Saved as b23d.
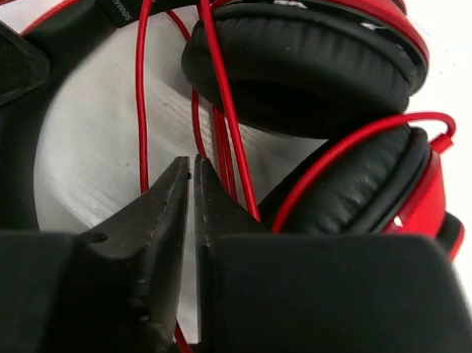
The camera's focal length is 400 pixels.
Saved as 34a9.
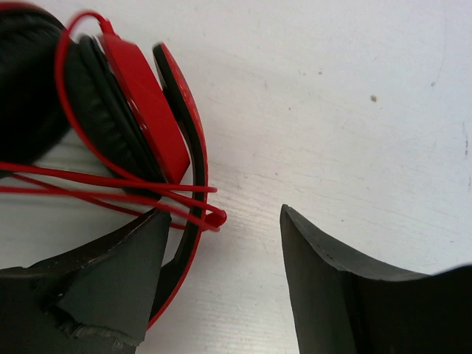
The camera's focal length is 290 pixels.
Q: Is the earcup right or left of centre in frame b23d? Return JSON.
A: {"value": "right"}
